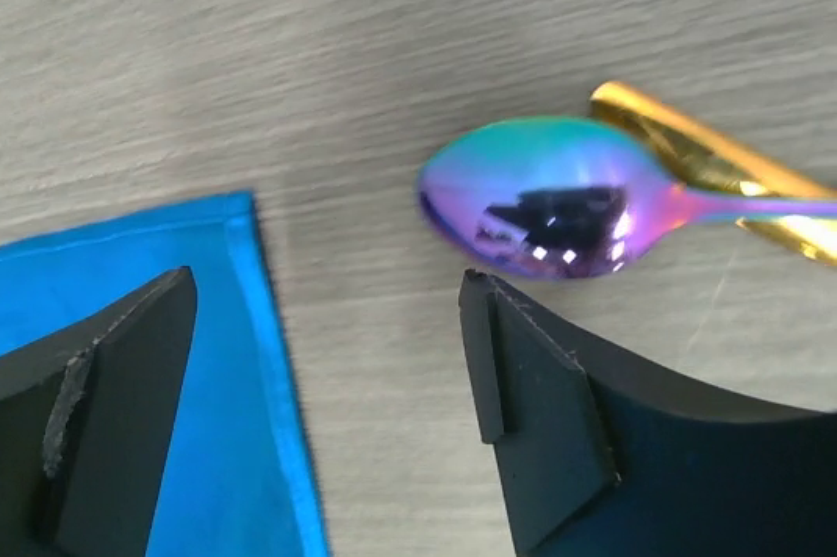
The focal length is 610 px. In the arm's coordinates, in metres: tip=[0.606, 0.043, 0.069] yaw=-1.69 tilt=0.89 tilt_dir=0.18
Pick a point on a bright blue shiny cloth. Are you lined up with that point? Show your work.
Bright blue shiny cloth: pixel (237, 528)
Where the gripper would land, going straight down: (379, 268)
Offset right in the picture ≈ -0.054 m
Offset up in the picture ≈ -0.095 m
Picture right, in the arm's axes = (cos(yaw), sin(yaw)) = (cos(-1.69), sin(-1.69)) = (-0.119, -0.993)
Picture up, in the arm's axes = (-sin(yaw), cos(yaw)) = (0.993, -0.119)
Move = offset right × picture right + offset up × picture up = -0.054 × (-0.119, -0.993) + (-0.095) × (0.993, -0.119) = (-0.088, 0.065) m
Target = tip + move = (0.606, 0.043) + (-0.088, 0.065) = (0.518, 0.108) m
Length of the move = √((-0.088)² + 0.065²) = 0.109 m
Lined up (within 0.02 m)? 0.109 ≥ 0.02, so no
